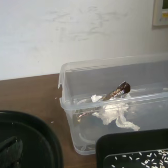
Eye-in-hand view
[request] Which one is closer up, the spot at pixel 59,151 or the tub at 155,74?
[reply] That's the spot at pixel 59,151.
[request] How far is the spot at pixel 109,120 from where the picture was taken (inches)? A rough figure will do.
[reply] About 11in.
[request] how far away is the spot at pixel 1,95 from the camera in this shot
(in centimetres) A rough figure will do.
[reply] About 53cm from the camera.
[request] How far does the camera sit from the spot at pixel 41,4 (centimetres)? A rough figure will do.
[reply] Looks like 53cm.
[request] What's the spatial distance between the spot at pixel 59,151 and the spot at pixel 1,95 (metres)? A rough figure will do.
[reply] About 0.32m, straight-line.
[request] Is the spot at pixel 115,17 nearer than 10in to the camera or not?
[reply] no
